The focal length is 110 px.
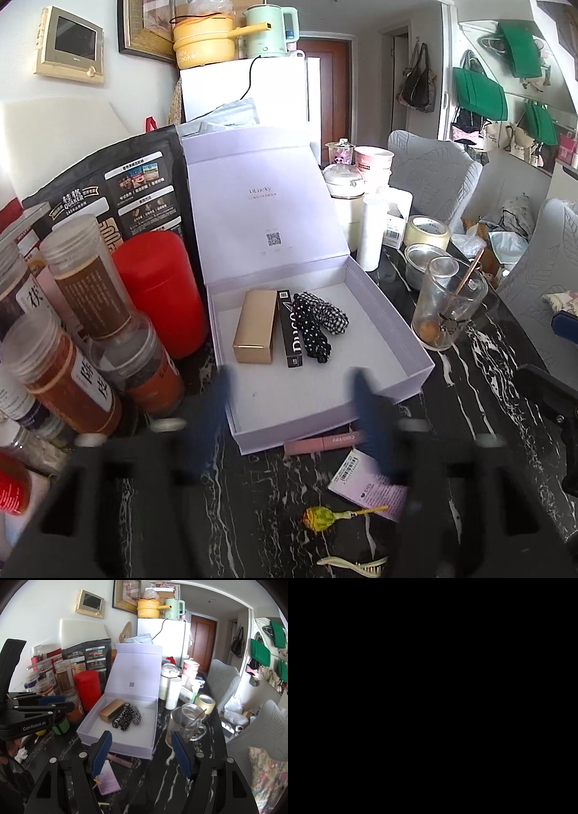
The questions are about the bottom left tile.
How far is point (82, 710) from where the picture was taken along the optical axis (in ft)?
1.25

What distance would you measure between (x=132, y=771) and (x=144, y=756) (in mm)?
54

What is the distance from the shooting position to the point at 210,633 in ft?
8.48

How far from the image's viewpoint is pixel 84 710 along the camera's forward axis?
42.6cm

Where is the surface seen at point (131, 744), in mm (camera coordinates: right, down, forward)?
(-32, 125, 319)

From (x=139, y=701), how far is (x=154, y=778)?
0.29 metres

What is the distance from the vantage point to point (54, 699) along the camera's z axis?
0.517 feet

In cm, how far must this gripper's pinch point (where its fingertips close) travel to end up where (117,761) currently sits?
19.0

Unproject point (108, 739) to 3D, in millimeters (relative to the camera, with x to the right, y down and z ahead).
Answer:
(-33, 36, 104)

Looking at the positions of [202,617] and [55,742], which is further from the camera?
[202,617]

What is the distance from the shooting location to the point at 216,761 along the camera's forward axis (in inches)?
2.57

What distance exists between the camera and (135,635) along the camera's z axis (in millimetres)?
1076

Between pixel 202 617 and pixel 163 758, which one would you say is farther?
pixel 202 617

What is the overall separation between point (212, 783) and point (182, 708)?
247mm

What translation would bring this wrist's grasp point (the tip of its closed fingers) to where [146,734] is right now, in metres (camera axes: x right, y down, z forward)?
(0.015, 0.066, 0.223)

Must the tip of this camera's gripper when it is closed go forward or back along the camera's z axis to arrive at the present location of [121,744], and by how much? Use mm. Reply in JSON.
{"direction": "forward", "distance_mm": 131}

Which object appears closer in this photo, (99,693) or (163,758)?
(163,758)

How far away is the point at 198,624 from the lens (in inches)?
101.87

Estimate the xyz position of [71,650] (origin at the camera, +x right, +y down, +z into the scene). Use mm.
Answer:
(-311, -232, 381)

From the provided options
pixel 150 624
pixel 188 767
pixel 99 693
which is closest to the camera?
pixel 188 767

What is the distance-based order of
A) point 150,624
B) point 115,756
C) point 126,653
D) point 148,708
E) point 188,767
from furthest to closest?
point 150,624
point 126,653
point 148,708
point 115,756
point 188,767

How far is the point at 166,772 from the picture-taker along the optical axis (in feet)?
0.82

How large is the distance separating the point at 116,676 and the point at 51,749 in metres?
0.39

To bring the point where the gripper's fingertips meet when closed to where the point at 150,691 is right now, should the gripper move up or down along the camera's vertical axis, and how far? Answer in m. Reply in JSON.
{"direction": "up", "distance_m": 0.080}

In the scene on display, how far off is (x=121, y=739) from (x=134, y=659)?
1.175ft

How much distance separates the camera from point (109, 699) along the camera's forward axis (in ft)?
1.51

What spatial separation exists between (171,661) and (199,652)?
3.21 meters
